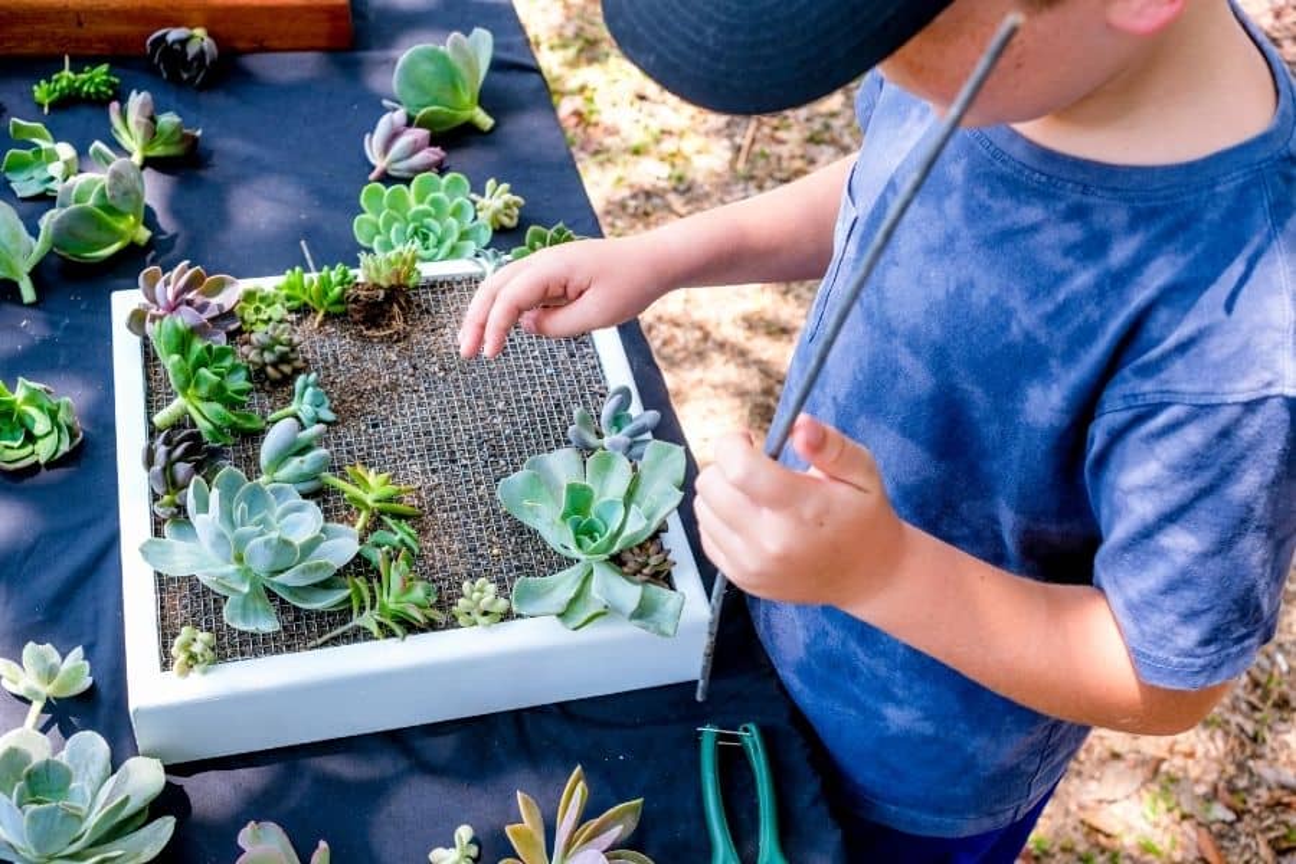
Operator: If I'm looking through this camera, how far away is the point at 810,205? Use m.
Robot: 1.217 metres.
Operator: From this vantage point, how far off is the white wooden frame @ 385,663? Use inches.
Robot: 42.3 inches.
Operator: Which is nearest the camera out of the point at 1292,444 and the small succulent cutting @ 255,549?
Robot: The point at 1292,444.
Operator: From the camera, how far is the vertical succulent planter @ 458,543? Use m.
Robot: 1.144 metres.
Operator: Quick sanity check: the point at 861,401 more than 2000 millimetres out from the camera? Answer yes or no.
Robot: No.
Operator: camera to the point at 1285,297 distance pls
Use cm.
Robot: 90.9 centimetres.
